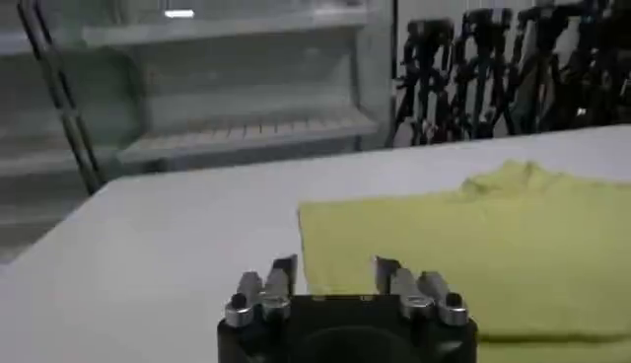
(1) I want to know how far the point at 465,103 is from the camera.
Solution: 1.33 m
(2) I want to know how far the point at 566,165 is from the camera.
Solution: 0.57 m
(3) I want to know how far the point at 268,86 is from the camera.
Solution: 1.40 m
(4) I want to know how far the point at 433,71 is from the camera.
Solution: 1.21 m
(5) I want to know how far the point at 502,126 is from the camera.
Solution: 1.61 m
